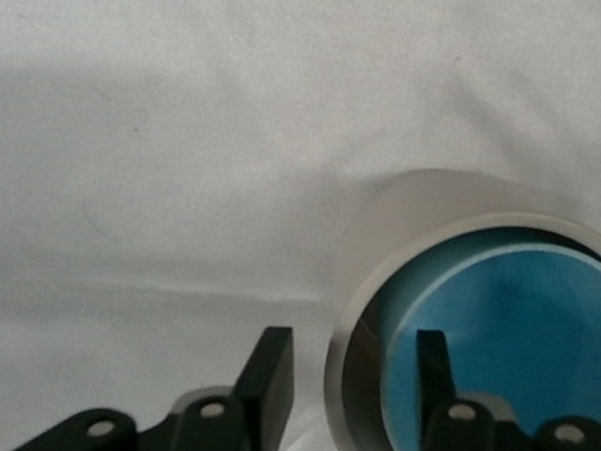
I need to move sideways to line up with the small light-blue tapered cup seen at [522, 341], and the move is 5.7 cm to the right.
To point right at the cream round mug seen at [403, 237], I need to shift 1.4 cm to the right and 3.7 cm up.
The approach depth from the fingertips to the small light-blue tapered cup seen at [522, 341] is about 5.0 cm.
